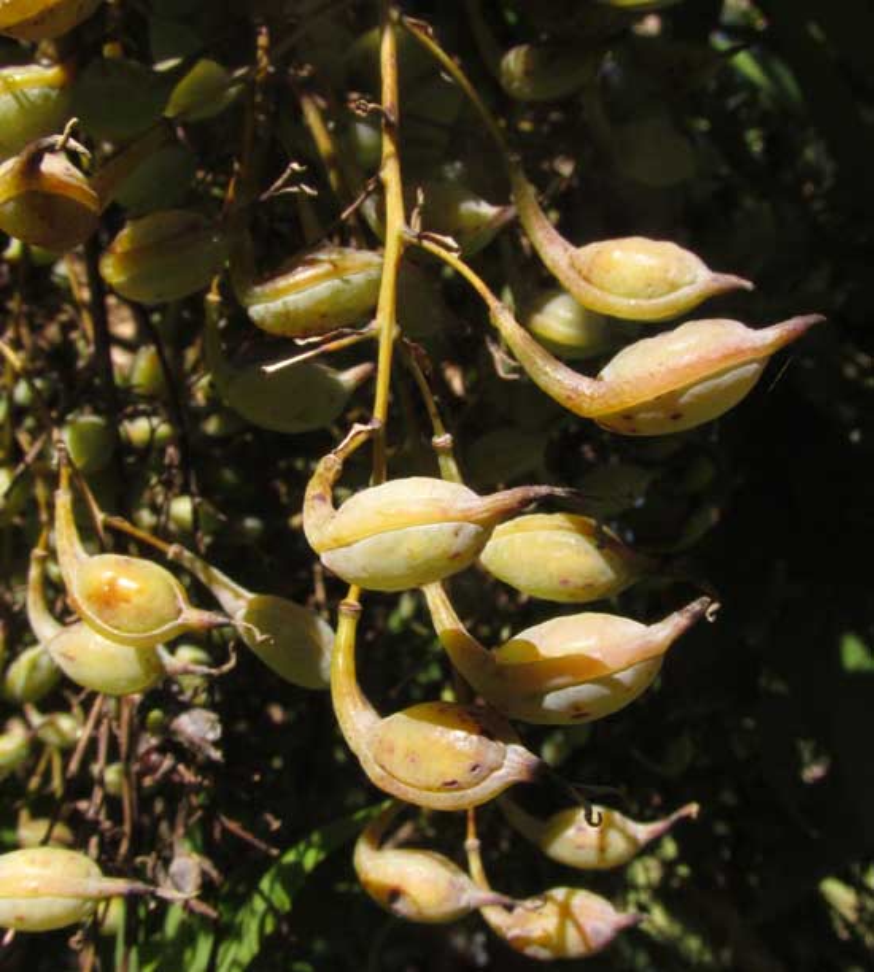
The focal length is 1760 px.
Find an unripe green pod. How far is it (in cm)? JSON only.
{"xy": [563, 661], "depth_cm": 9.5}
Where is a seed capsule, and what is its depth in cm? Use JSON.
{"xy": [658, 372], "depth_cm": 9.2}
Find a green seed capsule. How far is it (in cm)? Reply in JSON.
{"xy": [310, 291], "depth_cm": 10.3}
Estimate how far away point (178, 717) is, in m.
0.115
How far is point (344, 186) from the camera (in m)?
0.112
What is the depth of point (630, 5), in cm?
11.1
